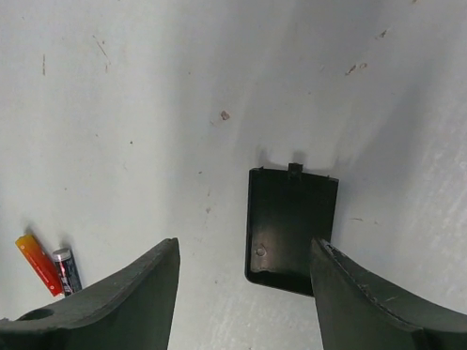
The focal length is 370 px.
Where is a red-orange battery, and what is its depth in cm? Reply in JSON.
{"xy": [28, 245], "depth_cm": 22.8}
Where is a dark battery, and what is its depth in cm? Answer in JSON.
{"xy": [64, 259], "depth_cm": 22.2}
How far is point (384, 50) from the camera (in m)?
0.136
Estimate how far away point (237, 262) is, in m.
0.187
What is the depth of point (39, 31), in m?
0.185
